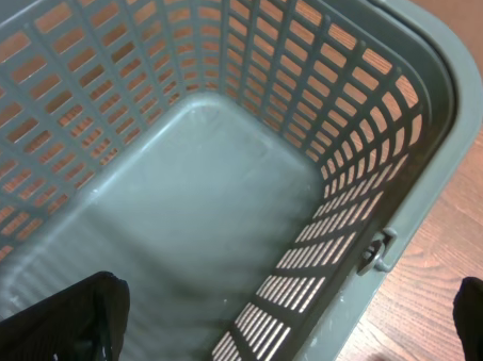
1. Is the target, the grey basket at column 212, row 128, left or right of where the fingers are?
Going by the photo, left.
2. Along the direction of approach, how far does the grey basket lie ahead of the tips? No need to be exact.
Roughly 15 inches.
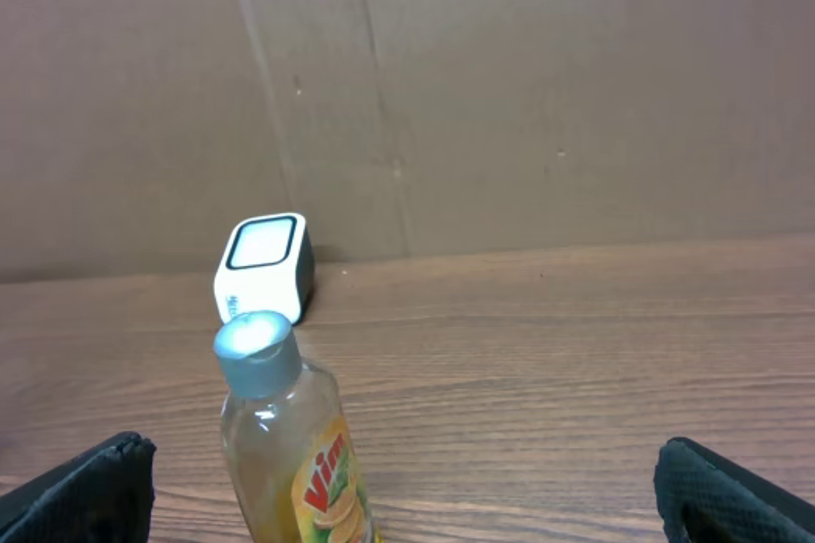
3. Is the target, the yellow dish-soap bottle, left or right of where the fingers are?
Going by the photo, left.
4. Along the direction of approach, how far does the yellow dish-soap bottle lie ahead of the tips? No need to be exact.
Roughly 4 inches.
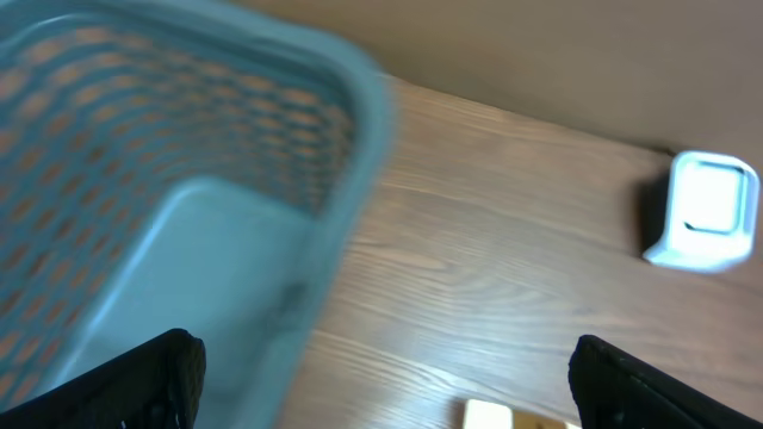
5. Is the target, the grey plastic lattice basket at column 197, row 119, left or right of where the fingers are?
Going by the photo, left.
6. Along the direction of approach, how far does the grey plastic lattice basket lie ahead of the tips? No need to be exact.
Roughly 12 inches.
